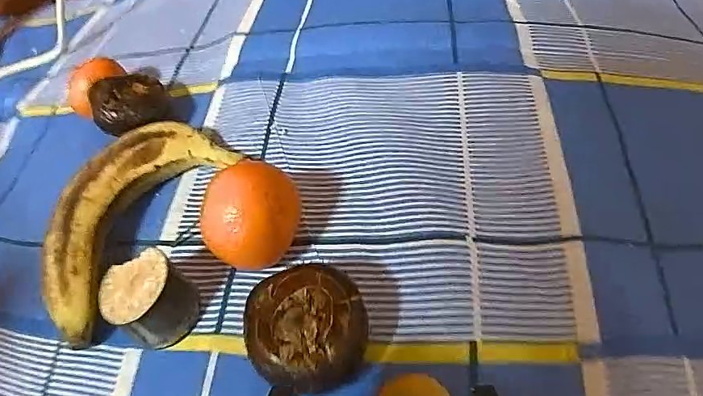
**In a depth map where nearer surfaces are rendered brighter, which of the dark brown round fruit near (304, 319) or the dark wrinkled fruit near (130, 100) would appear brighter?**
The dark brown round fruit

**If the dark brown round fruit near (304, 319) were shoved sideways into the dark wrinkled fruit near (130, 100), which side of the dark brown round fruit near (304, 319) would take the hit, left or right, as the camera sees it?**
Left

**Scanning the photo from top to bottom, do you reach the dark wrinkled fruit near (130, 100) after the dark brown round fruit near (304, 319)?**
No

**Splitting the picture with one vertical line so the dark brown round fruit near (304, 319) and the dark wrinkled fruit near (130, 100) land on different sides, which side gets the dark brown round fruit near (304, 319): right or left?**
Right

